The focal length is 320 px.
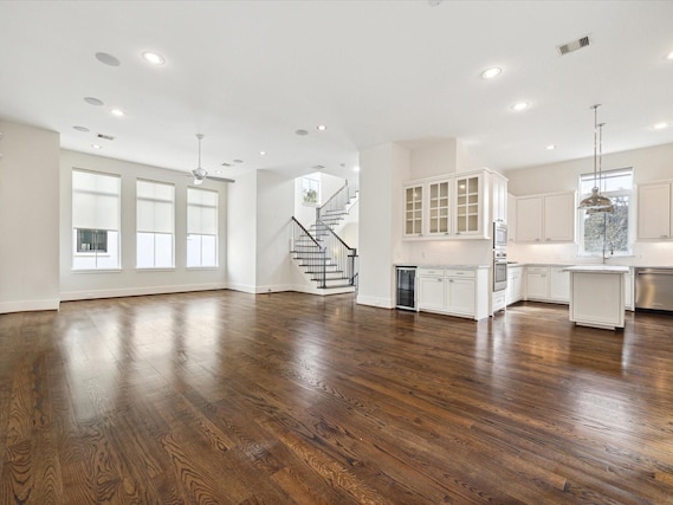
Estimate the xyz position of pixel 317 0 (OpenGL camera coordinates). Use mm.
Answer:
(-162, 2155, -2736)

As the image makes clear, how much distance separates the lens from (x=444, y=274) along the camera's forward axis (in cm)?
569

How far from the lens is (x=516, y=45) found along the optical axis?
3281 mm

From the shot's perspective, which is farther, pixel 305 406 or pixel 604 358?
pixel 604 358

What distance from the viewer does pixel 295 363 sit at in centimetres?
315

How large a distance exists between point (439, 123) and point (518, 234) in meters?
4.05

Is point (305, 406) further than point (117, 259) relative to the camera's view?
No

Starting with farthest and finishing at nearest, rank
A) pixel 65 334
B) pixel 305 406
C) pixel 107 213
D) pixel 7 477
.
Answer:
pixel 107 213 → pixel 65 334 → pixel 305 406 → pixel 7 477

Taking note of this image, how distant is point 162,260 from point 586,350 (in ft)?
29.1

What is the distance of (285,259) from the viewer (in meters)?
9.22

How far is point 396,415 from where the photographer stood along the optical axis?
216 cm

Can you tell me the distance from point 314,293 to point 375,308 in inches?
101

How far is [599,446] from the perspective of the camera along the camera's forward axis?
72.0 inches

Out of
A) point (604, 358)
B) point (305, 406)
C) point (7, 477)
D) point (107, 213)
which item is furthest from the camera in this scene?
point (107, 213)

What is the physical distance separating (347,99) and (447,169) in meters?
2.60

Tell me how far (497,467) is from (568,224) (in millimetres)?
7173

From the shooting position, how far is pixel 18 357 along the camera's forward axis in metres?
3.27

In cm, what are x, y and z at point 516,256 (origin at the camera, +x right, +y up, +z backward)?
(456, -9, -812)

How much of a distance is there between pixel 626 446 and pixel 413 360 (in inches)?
66.9

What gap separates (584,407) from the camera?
2.30 m

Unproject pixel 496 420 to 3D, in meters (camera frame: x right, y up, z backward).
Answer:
(1.05, -1.11, -2.11)

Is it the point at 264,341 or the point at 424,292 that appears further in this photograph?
the point at 424,292

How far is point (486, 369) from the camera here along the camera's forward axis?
304 cm
